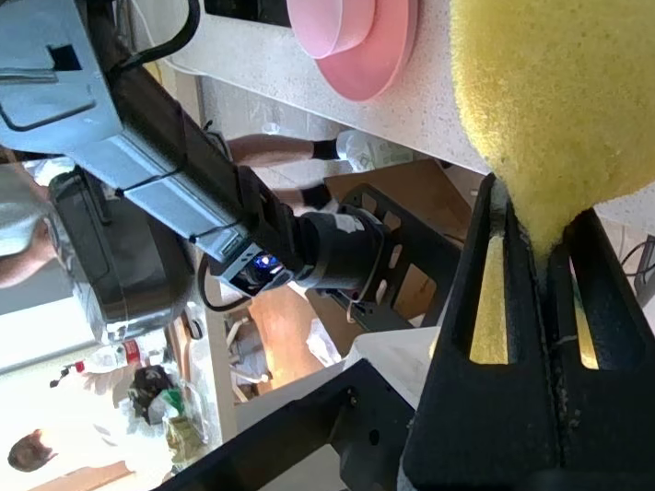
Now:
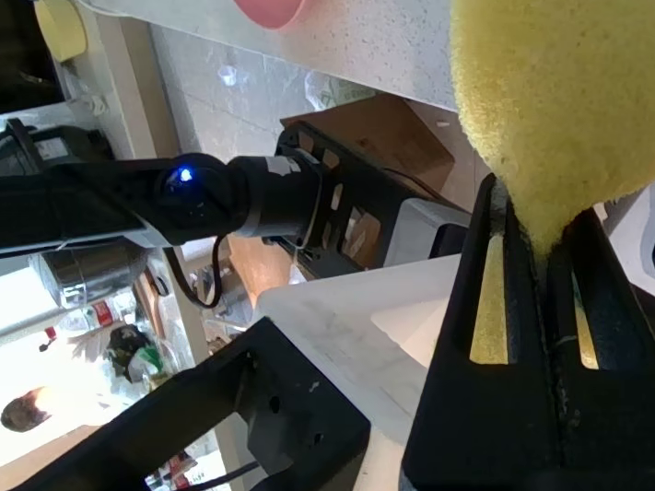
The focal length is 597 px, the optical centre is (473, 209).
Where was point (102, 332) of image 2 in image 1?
[127, 371]
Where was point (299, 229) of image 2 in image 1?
[357, 284]
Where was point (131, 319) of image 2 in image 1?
[158, 360]
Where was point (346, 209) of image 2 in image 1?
[403, 268]
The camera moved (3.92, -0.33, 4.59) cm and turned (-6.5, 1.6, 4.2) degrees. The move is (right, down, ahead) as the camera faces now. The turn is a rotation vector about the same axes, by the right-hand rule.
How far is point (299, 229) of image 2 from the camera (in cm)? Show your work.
In image 1: (357, 284)
Lens distortion: small
With the camera's turn undone = (357, 284) rotated by (6.5, -1.6, -4.2) degrees = (344, 225)
Shift in x = 344 − 299 = 45 px
Pixels from centre = 344 − 473 = -129 px
Depth = (focal length × move right − pixels from centre × move ahead) / shift = (597 × 3.92 − (-129) × 4.59) / 45 = (2340.24 − (-592.11)) / 45 = 2932.35 / 45 = 65.2 cm
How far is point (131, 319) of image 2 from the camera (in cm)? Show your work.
In image 1: (158, 360)
Lens distortion: small
With the camera's turn undone = (158, 360) rotated by (6.5, -1.6, -4.2) degrees = (154, 314)
Shift in x = 154 − 131 = 23 px
Pixels from centre = 154 − 473 = -319 px
Depth = (focal length × move right − pixels from centre × move ahead) / shift = (597 × 3.92 − (-319) × 4.59) / 23 = (2340.24 − (-1464.21)) / 23 = 3804.45 / 23 = 165.4 cm
